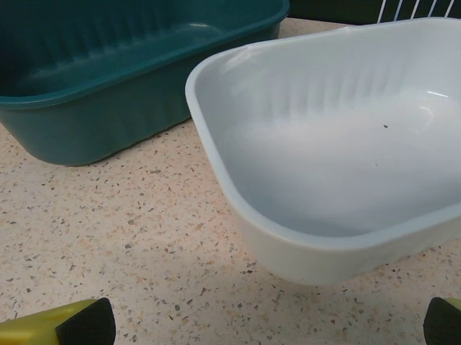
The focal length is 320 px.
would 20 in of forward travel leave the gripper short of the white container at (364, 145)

No

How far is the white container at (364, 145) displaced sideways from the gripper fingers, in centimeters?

7.5 cm right.

